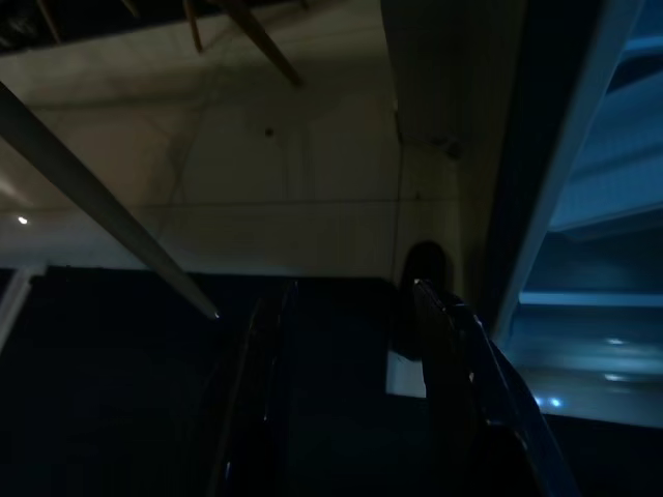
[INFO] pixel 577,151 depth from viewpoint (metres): 0.21
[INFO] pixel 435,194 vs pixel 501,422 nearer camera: pixel 501,422
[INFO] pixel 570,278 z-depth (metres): 0.49
